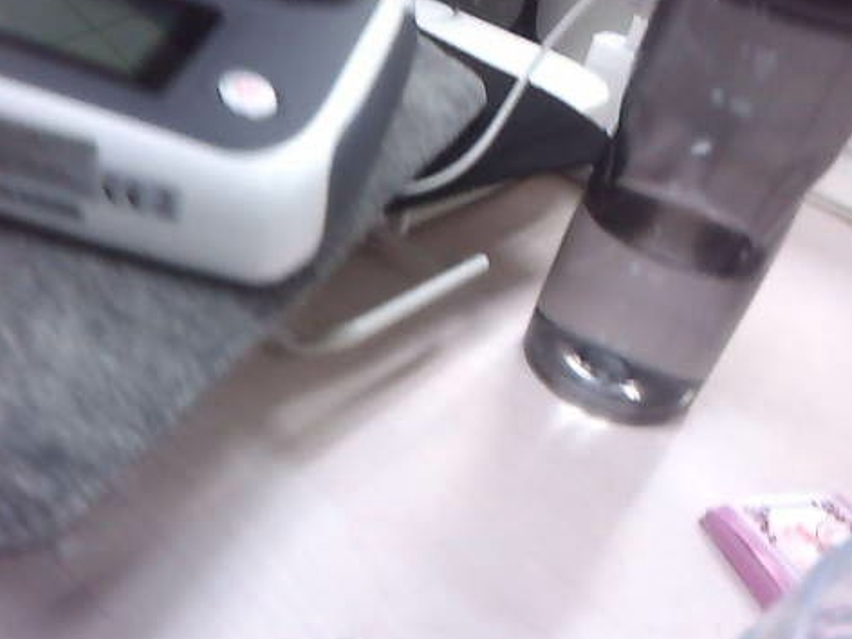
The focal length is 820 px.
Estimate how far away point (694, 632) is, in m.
0.236
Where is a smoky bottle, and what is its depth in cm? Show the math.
Pixel: (697, 186)
Edges: (630, 83), (809, 189)
Size in pixels = √((809 − 630)² + (189 − 83)²) = 208 px
Physical size ≈ 6.5 cm
Distance from the camera = focal length × physical size ÷ size in pixels = 820 × 6.5 ÷ 208 = 25.6 cm
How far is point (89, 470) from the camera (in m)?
0.154
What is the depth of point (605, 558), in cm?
25.1
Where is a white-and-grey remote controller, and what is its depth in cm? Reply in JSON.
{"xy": [82, 62], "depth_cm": 18.7}
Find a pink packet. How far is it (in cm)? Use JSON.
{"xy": [786, 538], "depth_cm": 26.4}
